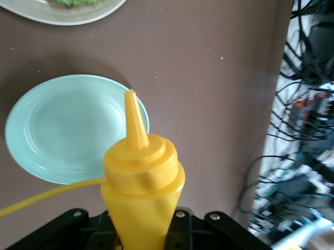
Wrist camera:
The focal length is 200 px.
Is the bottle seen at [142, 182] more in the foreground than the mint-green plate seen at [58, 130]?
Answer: yep
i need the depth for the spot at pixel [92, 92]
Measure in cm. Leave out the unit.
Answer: 29.6
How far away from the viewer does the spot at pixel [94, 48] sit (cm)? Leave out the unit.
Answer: 27.3
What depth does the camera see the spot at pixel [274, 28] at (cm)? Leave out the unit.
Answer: 37.5
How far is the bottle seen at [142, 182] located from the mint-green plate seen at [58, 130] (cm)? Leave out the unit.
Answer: 26.9
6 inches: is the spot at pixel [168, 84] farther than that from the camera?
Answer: yep
